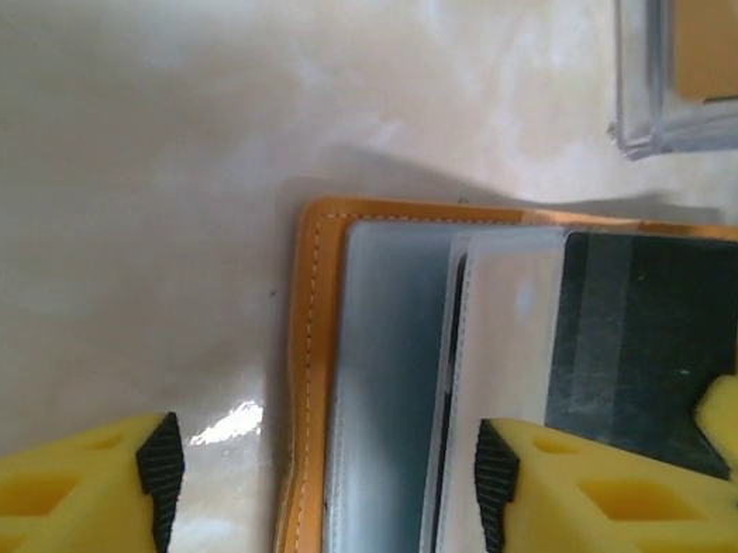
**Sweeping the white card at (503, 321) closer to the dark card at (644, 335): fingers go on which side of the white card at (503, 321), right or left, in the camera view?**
Left

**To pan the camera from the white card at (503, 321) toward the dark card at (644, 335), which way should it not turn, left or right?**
Left

